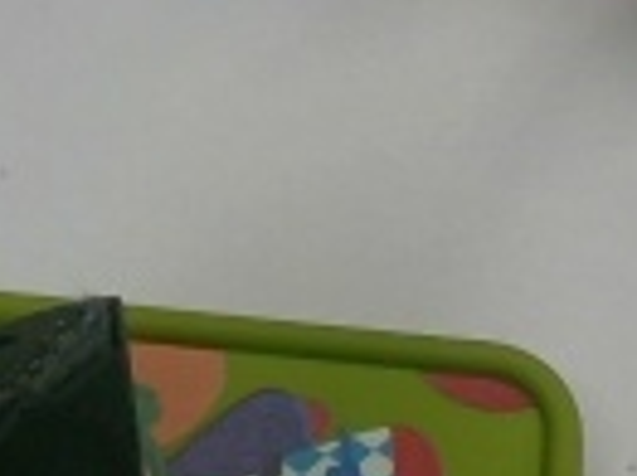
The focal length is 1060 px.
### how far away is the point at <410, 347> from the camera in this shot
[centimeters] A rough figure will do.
about 17 centimeters

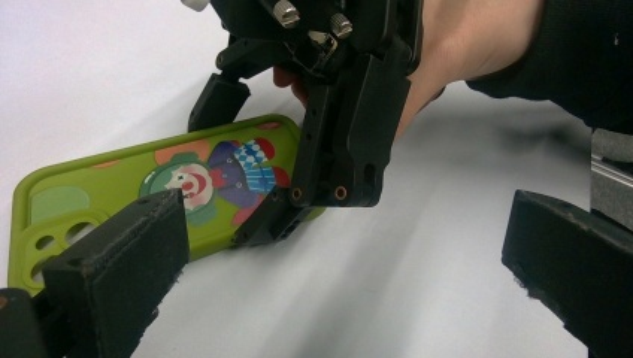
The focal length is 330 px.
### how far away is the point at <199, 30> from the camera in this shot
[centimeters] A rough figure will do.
about 28 centimeters

